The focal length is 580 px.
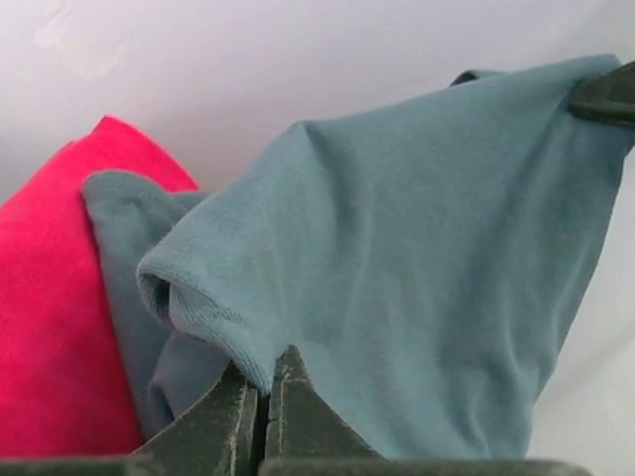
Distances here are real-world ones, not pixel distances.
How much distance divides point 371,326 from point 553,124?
4.49 inches

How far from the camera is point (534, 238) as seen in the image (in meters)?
0.236

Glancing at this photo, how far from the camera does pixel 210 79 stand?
1.071 feet

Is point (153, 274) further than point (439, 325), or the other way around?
point (439, 325)

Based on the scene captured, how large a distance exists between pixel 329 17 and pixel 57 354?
8.99 inches

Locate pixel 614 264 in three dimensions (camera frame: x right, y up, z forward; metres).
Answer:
(0.195, -0.018, 0.385)

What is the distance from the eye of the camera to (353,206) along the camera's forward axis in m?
0.197

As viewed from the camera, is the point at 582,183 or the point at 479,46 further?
the point at 479,46

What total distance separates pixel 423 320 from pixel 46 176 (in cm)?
15.6

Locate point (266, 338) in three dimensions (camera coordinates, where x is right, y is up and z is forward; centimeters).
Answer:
(-1.2, -2.3, 13.4)

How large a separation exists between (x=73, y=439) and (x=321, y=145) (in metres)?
0.116

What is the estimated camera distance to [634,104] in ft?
0.748

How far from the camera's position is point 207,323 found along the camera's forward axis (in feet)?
0.395

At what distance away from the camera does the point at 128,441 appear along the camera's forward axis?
0.534ft

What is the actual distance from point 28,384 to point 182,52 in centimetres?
22.0

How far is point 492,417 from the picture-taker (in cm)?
23.1

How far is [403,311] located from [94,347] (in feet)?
0.349

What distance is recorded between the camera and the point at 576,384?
42.9cm

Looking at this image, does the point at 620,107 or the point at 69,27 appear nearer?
the point at 620,107

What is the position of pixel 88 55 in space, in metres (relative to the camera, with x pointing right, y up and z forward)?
(-0.124, 0.098, 0.318)

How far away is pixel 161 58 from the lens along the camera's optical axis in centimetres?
32.1

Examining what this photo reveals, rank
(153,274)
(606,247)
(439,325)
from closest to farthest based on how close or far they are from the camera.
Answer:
1. (153,274)
2. (439,325)
3. (606,247)

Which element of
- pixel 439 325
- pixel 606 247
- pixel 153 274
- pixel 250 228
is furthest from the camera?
pixel 606 247
